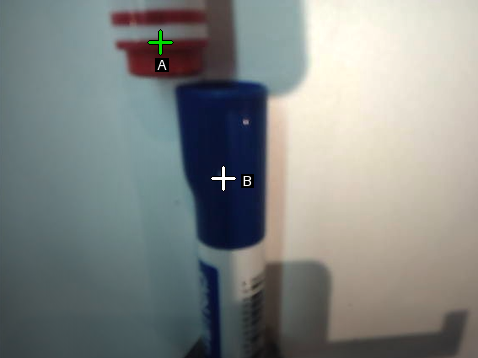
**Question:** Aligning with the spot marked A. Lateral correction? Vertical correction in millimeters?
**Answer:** The move is 8 mm left and 72 mm up.

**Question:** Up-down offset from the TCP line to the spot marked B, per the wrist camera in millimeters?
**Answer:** Looks like 50 mm up.

